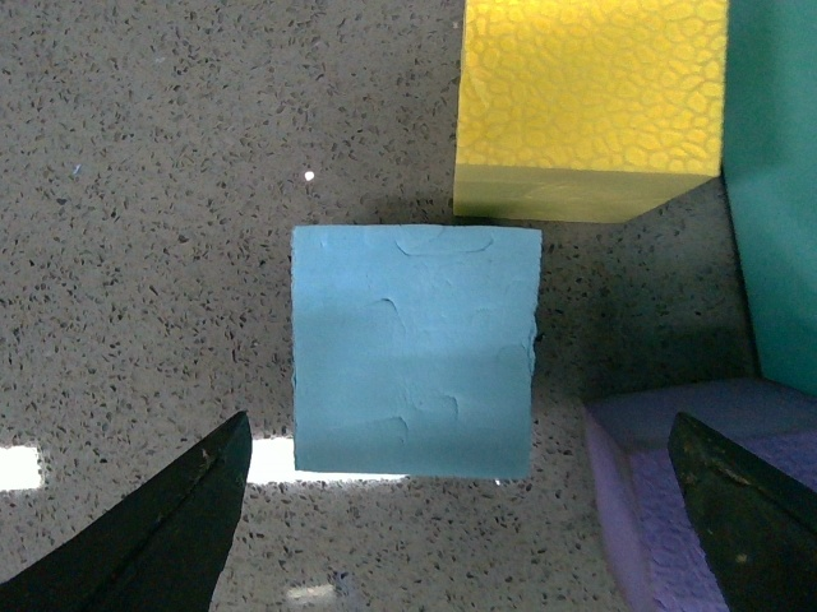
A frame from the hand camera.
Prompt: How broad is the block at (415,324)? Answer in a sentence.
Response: In reality, the block at (415,324) is 0.054 m wide.

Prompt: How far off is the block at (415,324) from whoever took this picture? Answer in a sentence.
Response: Measured from the camera, the block at (415,324) is 0.115 m away.

